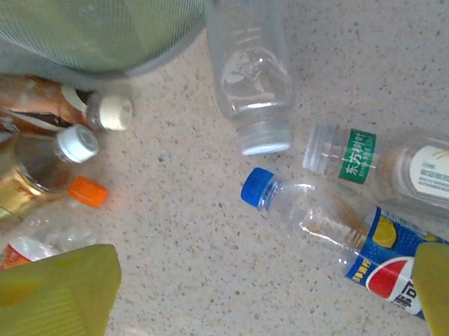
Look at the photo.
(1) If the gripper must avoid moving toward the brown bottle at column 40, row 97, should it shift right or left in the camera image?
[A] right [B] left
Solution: A
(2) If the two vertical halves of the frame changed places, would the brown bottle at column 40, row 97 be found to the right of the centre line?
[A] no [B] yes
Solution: B
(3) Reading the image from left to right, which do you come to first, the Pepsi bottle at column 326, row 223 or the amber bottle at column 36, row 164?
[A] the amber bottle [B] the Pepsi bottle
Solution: A
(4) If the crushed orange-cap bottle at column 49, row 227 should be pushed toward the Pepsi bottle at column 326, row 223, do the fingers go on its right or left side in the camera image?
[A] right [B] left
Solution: B
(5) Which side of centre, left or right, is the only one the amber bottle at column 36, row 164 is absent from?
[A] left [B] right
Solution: B
